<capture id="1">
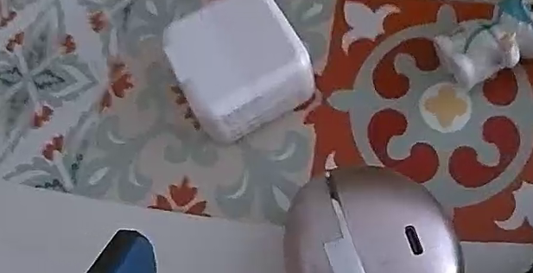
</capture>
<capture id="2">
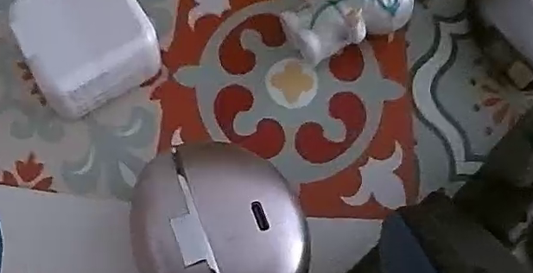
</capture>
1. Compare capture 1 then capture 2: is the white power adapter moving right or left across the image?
Left
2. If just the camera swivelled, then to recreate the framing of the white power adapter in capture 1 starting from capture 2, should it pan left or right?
Left
